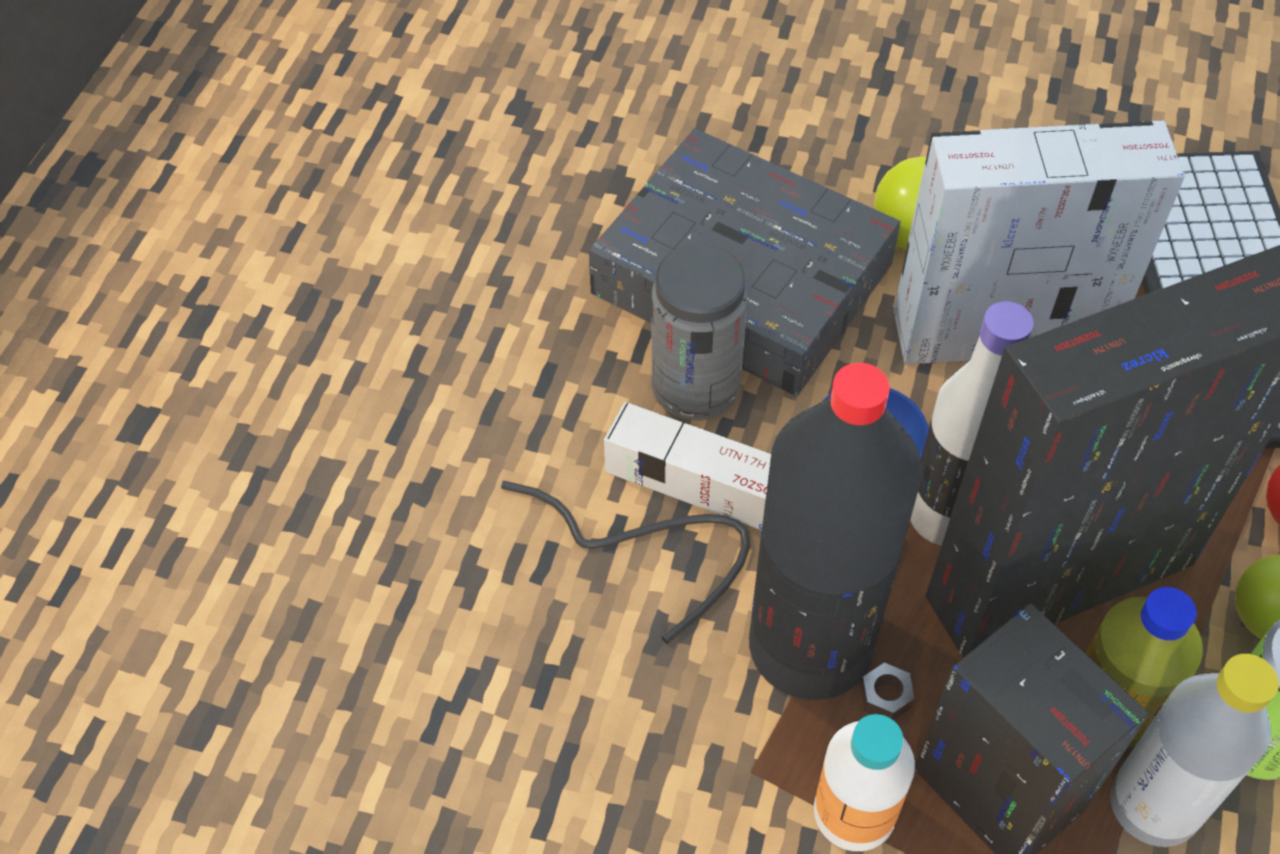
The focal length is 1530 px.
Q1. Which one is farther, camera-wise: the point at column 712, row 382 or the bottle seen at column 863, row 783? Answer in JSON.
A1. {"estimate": "point at column 712, row 382"}

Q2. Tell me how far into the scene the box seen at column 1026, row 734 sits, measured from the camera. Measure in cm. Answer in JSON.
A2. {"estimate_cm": 87.0}

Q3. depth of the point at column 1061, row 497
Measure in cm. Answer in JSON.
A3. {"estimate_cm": 90.8}

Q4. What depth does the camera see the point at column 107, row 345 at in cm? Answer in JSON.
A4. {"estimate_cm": 123.4}

